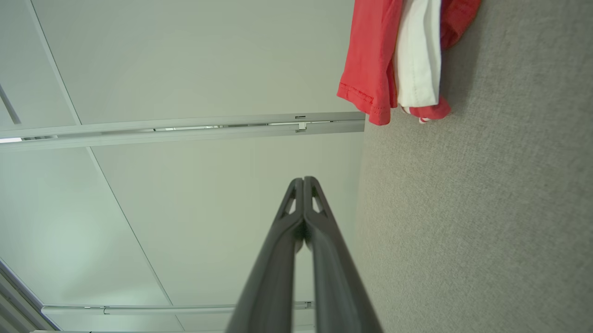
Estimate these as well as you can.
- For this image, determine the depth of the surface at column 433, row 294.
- 20.1 centimetres.
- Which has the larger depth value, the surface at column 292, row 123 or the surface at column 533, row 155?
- The surface at column 292, row 123.
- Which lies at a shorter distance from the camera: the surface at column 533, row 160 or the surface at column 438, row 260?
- The surface at column 533, row 160.
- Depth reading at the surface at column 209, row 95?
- 50.6 centimetres.
